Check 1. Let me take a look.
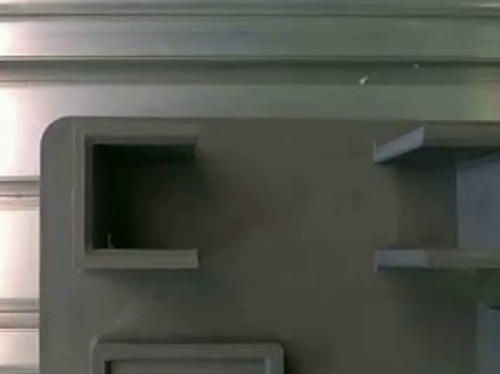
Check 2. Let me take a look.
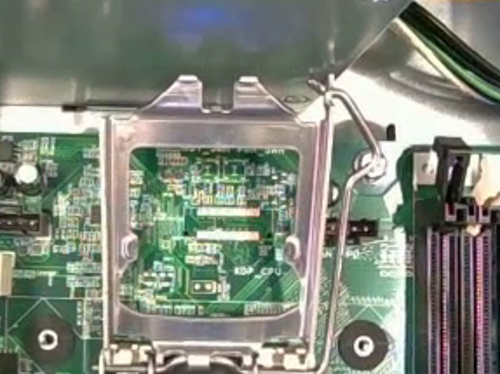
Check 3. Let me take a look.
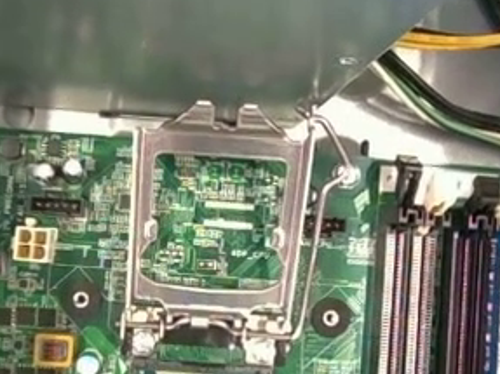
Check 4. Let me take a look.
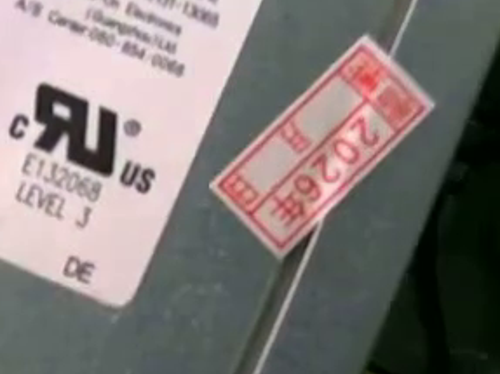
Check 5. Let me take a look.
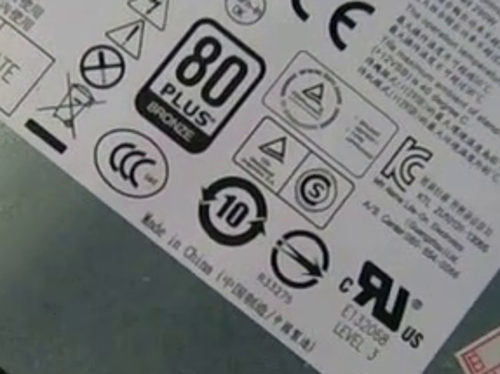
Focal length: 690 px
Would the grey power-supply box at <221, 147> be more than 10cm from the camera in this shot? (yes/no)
no
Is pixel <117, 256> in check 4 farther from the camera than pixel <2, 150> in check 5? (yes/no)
no
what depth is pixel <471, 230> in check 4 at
roughly 21.1cm
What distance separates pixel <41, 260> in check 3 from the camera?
roughly 19.0cm
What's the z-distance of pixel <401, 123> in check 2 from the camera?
roughly 18.6cm
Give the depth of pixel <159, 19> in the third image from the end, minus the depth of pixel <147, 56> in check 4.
8.1cm
